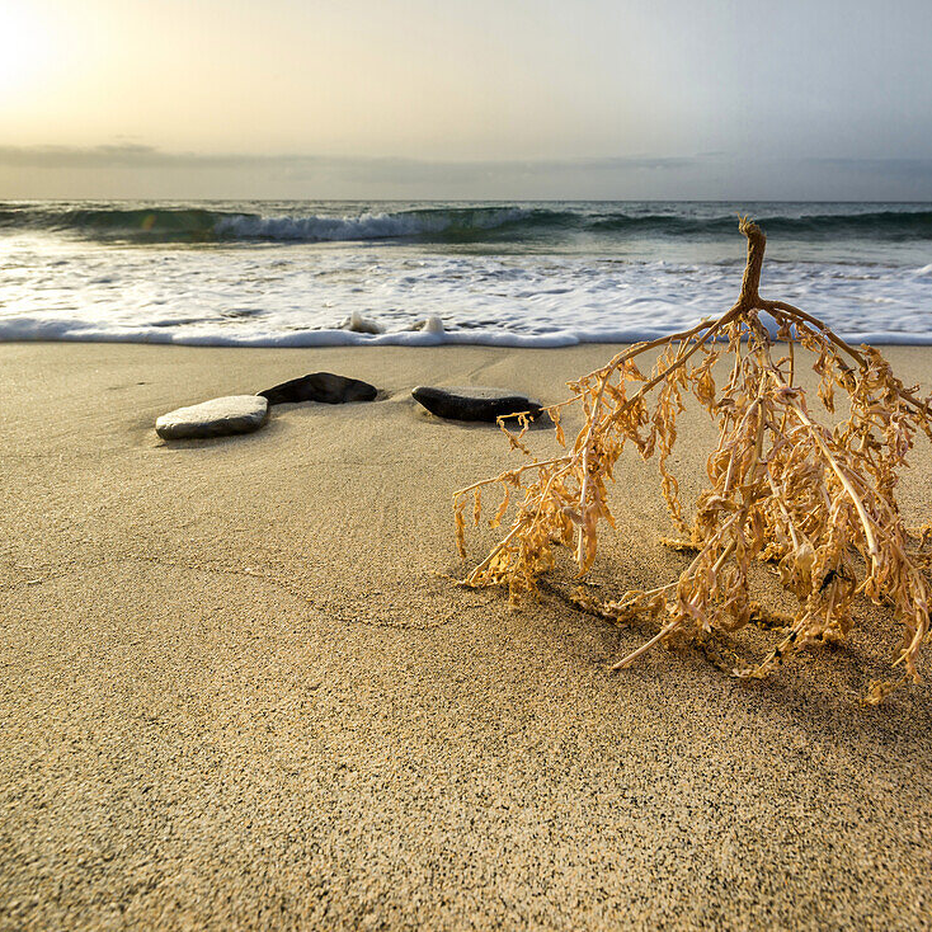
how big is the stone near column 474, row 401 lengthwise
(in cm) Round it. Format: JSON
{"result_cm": 20}
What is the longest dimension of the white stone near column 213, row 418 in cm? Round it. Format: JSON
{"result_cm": 17}
